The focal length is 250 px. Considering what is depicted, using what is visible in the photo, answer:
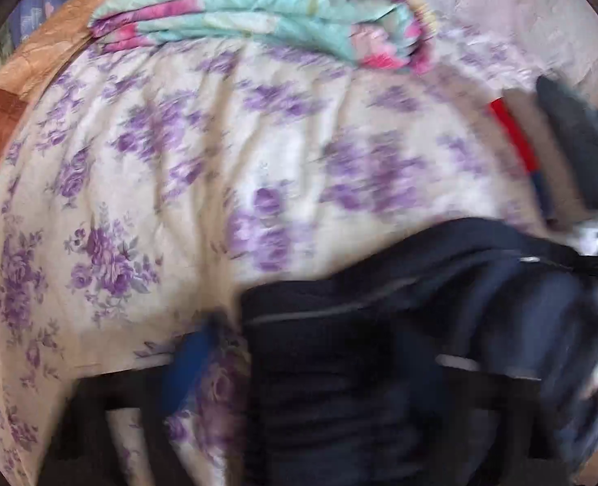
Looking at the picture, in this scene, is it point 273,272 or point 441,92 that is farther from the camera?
point 441,92

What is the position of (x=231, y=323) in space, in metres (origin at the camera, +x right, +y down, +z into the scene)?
(-0.029, 0.034, 0.099)

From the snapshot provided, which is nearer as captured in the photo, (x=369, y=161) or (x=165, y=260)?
(x=165, y=260)

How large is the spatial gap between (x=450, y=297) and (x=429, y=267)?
1.8 cm

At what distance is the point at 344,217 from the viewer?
12.5 centimetres

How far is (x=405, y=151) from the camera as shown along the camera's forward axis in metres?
0.146

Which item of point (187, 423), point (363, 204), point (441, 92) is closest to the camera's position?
point (187, 423)

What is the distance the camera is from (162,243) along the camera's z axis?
10.6 centimetres

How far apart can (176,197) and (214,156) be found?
0.031 meters

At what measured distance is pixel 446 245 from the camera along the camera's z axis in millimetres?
113

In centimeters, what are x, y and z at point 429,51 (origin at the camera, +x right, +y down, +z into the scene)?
(13.2, -19.8, 17.4)

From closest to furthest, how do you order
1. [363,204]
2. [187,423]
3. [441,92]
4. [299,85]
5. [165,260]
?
[187,423]
[165,260]
[363,204]
[299,85]
[441,92]

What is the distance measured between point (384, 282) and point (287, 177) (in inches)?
2.82

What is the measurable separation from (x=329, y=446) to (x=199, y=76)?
0.238 metres

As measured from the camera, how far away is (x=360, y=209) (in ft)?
0.419

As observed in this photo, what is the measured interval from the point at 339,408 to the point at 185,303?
3.02 inches

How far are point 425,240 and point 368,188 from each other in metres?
0.042

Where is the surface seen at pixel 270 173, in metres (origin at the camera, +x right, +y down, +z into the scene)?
(-0.015, -0.036, 0.126)

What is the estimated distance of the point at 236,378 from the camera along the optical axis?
3.57 inches

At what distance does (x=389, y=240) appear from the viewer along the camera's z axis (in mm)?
123

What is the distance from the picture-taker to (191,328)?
96 millimetres

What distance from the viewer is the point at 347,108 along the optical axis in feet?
0.519

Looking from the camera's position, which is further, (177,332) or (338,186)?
(338,186)
